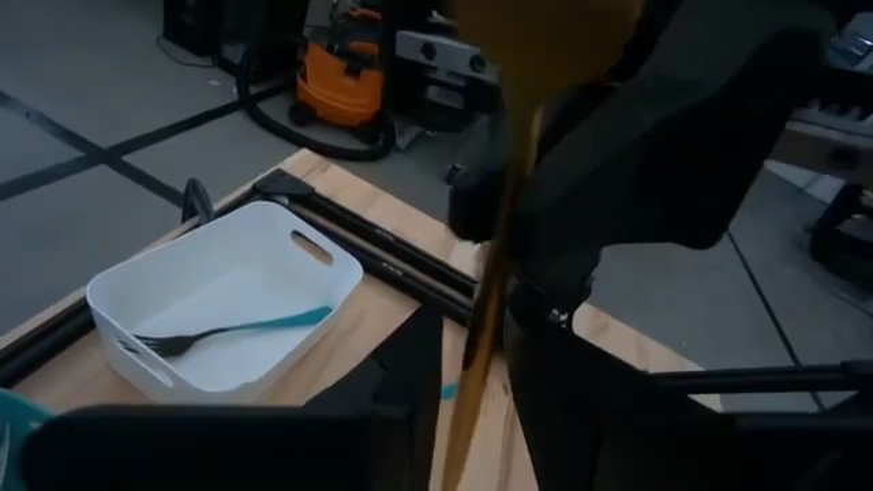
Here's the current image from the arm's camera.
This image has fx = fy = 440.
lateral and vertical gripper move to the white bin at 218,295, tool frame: Left 234 millimetres, down 139 millimetres
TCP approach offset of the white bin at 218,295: 304 millimetres
